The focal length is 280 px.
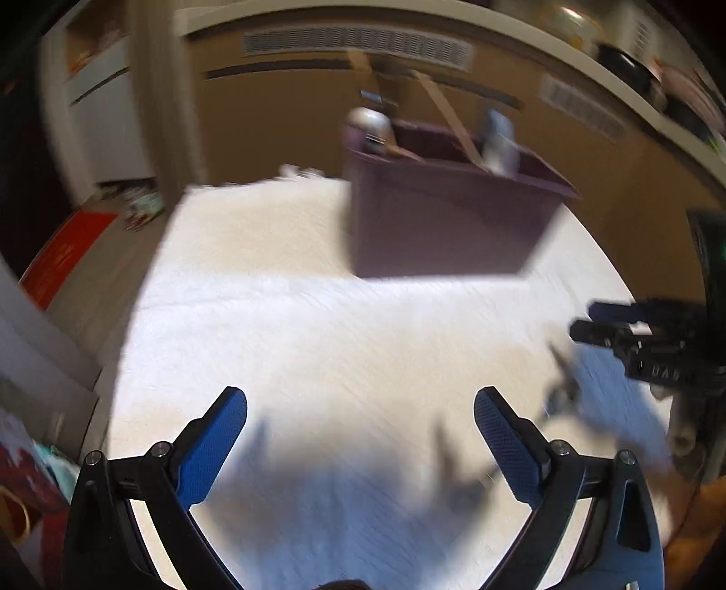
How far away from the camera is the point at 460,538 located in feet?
0.39

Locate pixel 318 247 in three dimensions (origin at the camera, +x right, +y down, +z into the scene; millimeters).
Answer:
(-37, -54, 241)

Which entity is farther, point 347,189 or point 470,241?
point 347,189

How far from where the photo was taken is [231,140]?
2.329 feet

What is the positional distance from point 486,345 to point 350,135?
0.597ft

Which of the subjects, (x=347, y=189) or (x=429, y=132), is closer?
(x=429, y=132)

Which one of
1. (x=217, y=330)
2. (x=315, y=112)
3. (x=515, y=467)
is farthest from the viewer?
(x=315, y=112)

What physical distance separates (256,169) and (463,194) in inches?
33.61

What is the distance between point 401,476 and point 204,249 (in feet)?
0.81

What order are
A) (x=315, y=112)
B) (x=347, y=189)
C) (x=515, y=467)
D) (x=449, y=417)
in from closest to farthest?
1. (x=515, y=467)
2. (x=449, y=417)
3. (x=347, y=189)
4. (x=315, y=112)

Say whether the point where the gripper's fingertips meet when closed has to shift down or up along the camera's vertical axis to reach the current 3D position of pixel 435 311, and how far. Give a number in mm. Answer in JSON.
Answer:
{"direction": "up", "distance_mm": 33}

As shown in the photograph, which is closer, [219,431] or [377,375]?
[219,431]

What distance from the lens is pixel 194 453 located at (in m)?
0.07

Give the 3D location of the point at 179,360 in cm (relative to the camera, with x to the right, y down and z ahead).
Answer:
(-13.1, 3.7, 16.8)

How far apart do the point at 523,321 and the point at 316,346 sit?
0.575 ft

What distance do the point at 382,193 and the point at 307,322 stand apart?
0.10 m

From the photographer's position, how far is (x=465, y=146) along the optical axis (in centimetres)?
20.1

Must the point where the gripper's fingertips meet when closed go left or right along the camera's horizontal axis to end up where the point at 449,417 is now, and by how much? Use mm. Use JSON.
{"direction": "right", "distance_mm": 57}

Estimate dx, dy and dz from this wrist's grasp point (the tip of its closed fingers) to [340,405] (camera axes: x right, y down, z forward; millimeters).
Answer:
(-12, 25, 34)

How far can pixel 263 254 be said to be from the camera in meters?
0.23

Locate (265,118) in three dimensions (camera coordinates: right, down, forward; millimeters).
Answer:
(-280, -556, 641)

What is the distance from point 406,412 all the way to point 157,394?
0.563ft

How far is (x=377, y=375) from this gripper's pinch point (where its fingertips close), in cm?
5.0

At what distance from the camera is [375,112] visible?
0.16 m

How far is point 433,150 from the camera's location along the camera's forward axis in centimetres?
20.3

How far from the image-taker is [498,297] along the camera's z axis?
228mm

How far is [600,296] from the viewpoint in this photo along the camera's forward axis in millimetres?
250
